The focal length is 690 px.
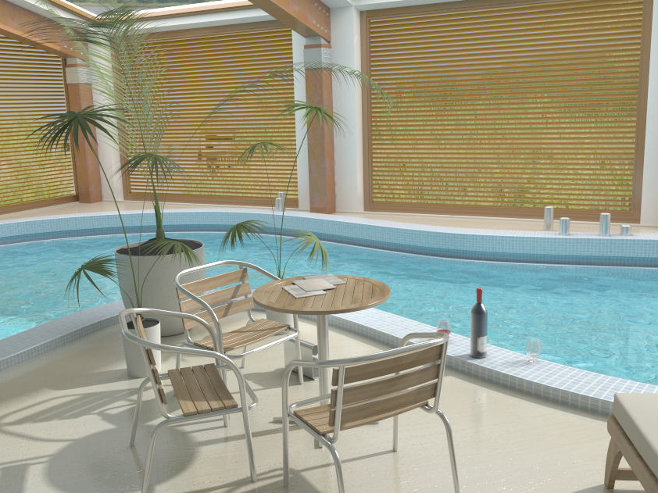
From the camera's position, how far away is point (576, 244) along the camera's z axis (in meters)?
7.95

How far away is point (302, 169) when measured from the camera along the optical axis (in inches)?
433

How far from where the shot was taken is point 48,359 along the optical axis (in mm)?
4721

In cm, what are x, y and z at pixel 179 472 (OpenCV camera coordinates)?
(-69, 105, 321)

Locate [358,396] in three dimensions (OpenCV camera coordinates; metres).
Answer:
(0.11, 0.58, 2.69)

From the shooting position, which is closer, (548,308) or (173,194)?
(548,308)

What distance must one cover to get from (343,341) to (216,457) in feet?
5.77

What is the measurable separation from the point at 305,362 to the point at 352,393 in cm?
22

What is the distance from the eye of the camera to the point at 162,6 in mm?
17554

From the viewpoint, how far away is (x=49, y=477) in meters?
3.19

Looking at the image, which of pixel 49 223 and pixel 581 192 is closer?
pixel 49 223

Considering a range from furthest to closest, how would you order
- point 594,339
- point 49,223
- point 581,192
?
point 581,192, point 49,223, point 594,339

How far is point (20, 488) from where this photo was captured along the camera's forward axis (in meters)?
3.10

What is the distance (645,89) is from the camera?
8.77 m

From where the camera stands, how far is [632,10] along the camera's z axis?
8.89 m

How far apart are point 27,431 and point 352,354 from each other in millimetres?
2040

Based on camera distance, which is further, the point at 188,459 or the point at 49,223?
the point at 49,223

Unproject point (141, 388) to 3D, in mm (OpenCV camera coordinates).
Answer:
(-929, 706, 3426)

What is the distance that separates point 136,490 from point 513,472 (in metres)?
1.69

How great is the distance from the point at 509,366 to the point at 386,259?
4.51 meters

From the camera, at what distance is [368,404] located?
2.73 meters

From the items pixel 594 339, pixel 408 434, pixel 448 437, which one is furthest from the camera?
pixel 594 339

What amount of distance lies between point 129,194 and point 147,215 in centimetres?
242
